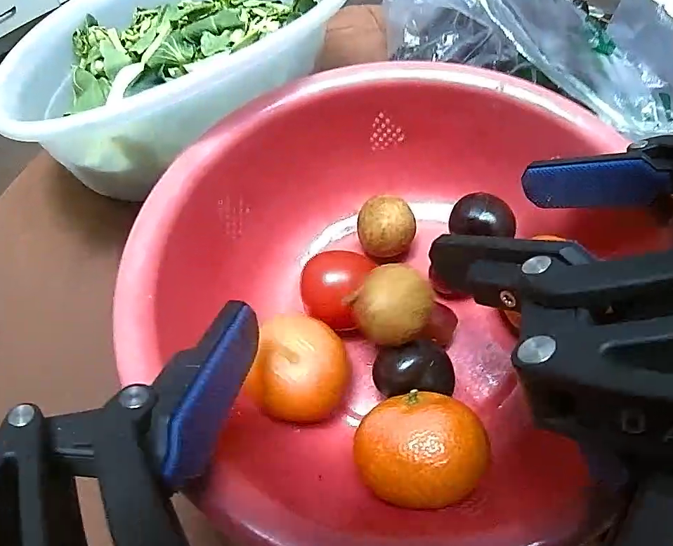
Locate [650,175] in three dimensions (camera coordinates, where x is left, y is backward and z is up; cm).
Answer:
(-9.6, -10.6, 2.7)

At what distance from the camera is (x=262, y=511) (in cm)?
9.3

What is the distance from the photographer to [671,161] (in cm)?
10.1

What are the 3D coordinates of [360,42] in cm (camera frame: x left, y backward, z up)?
(-1.5, -29.0, 17.0)

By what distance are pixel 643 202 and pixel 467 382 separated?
0.092 metres

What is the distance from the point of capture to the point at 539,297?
83 millimetres

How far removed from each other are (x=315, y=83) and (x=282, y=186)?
0.156 ft

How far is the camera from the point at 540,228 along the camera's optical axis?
0.173 m

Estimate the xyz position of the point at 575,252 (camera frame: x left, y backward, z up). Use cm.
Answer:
(-5.4, -8.8, 0.3)

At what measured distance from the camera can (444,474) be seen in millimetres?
106

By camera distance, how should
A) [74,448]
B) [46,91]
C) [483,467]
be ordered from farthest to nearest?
[46,91] > [483,467] > [74,448]

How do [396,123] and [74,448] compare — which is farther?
[396,123]

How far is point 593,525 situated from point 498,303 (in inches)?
2.54

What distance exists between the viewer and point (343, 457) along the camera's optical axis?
14.1 cm

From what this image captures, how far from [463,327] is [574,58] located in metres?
0.126

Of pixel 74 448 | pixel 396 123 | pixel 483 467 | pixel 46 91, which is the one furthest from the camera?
pixel 46 91

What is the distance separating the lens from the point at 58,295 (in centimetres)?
20.2

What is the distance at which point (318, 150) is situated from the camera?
0.612 feet

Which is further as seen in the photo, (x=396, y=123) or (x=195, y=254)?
(x=396, y=123)

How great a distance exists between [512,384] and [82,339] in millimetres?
194

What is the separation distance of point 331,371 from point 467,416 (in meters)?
0.046

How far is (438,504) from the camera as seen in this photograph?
10.7cm

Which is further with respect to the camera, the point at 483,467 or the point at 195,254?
the point at 195,254
